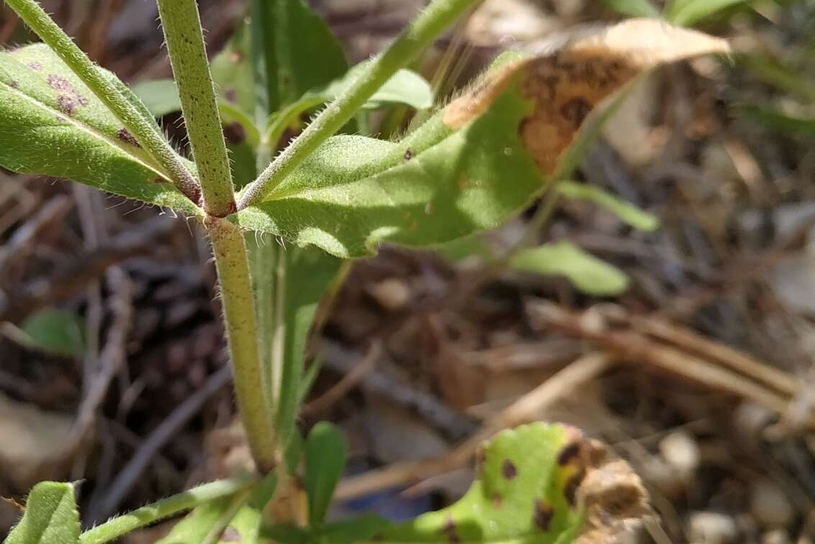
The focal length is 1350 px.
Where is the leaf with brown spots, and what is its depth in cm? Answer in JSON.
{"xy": [465, 146], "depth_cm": 15.8}
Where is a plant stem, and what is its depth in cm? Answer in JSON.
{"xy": [243, 339], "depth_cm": 16.5}
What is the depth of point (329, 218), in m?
0.151
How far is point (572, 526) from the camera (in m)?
0.178
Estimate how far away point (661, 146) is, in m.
0.284
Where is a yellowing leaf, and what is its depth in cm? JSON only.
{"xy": [511, 535], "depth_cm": 18.8}
